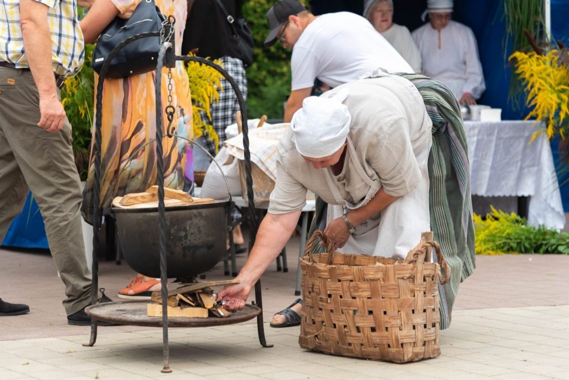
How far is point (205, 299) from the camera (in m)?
7.203
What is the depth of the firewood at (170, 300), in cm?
726.6
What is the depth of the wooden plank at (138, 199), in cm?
748.4
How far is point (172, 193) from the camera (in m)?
7.500
